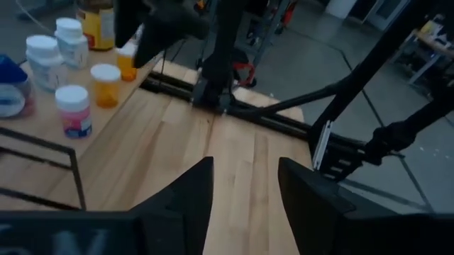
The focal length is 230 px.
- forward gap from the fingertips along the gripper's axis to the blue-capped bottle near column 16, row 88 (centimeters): 21.4
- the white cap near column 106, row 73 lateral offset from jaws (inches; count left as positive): 8.5
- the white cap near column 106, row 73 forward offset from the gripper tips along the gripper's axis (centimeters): 29.4
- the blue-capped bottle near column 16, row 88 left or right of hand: left
